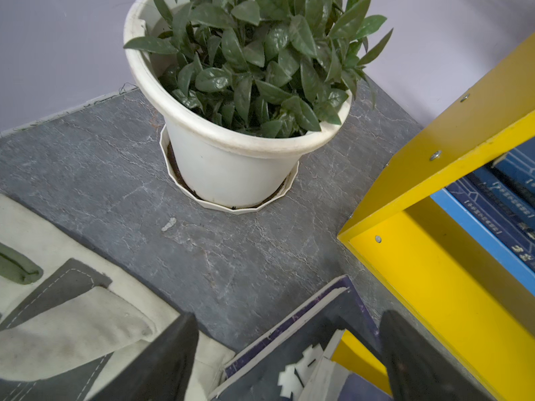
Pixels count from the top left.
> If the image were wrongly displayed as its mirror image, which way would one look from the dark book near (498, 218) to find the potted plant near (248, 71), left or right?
Right
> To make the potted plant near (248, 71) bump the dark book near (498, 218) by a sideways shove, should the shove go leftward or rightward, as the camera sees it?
Rightward
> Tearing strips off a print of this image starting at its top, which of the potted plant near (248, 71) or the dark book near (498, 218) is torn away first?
The potted plant
